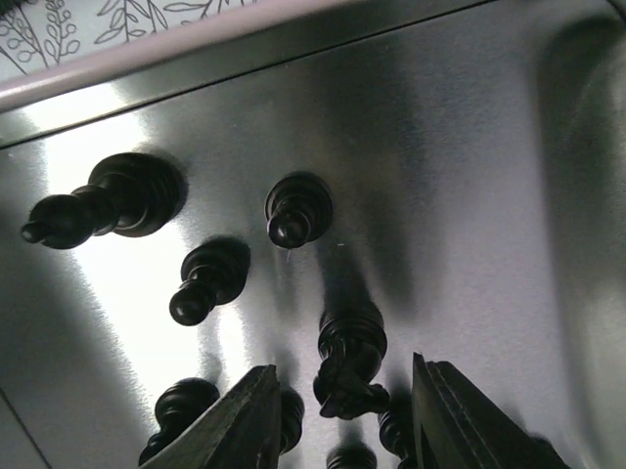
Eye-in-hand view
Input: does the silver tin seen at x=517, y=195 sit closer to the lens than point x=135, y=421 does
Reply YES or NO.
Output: YES
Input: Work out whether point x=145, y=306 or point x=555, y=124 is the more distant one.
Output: point x=145, y=306
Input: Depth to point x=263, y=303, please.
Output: 11.2 centimetres
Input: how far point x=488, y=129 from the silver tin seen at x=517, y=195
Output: 1.8 centimetres
